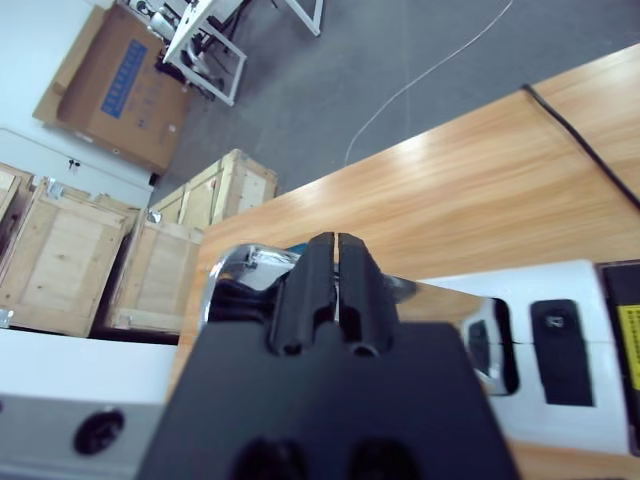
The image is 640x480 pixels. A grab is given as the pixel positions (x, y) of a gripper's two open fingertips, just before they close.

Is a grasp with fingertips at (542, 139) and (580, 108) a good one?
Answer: Yes

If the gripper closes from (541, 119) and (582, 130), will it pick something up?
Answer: No

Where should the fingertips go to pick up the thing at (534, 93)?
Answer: [[545, 126], [568, 112]]

